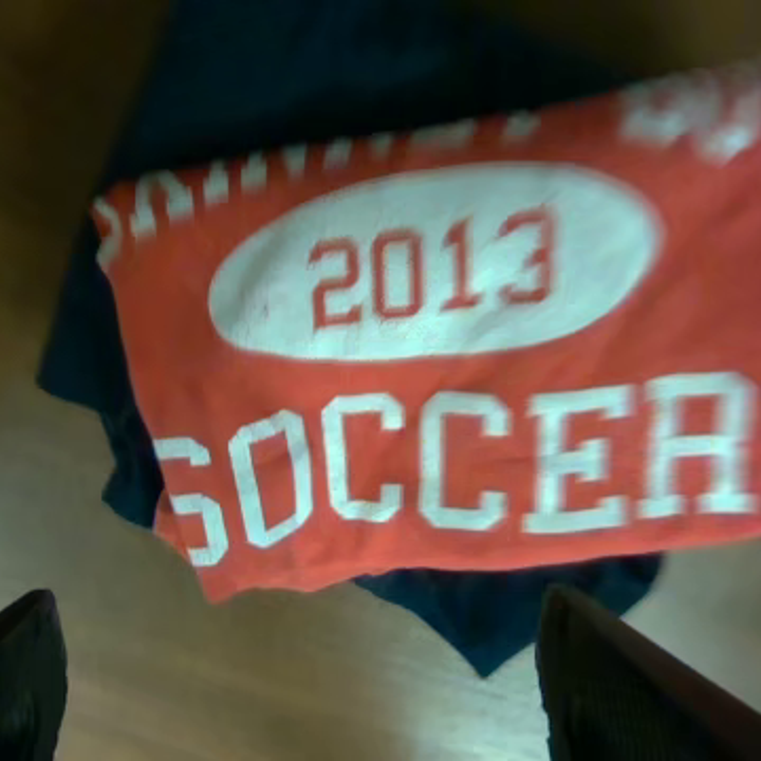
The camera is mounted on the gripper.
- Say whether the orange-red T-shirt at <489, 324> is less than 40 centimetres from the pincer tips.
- Yes
